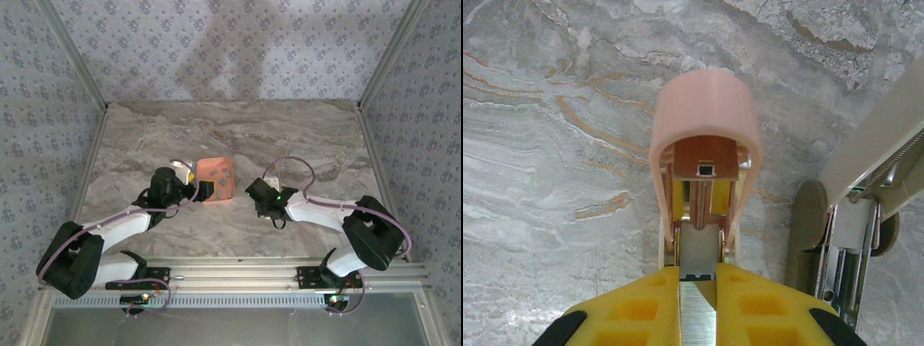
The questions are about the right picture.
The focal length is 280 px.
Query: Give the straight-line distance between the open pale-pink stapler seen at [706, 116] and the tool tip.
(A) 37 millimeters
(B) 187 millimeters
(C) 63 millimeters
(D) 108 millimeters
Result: (C) 63 millimeters
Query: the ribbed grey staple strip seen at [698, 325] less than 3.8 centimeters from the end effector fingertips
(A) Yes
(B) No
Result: (A) Yes
